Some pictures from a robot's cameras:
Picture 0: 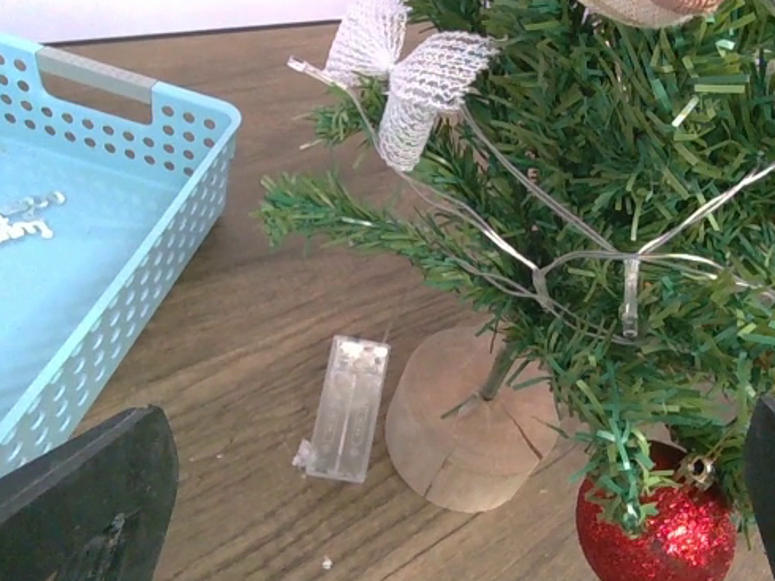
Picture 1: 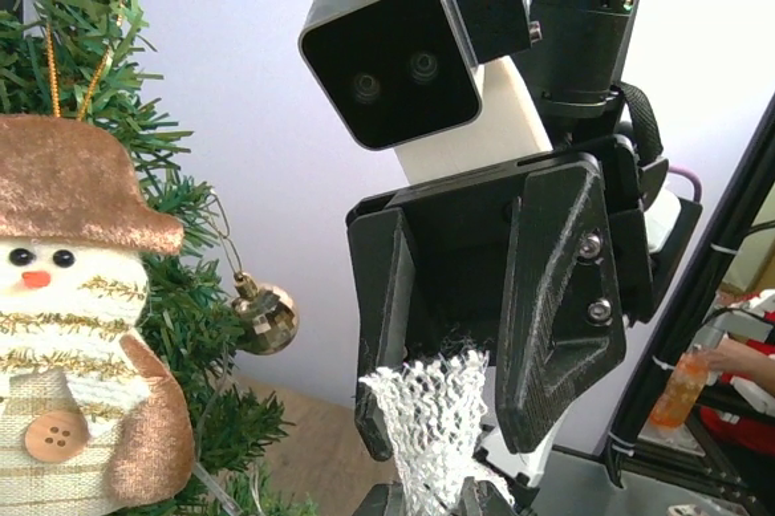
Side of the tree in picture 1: left.
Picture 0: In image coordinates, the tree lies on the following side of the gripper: right.
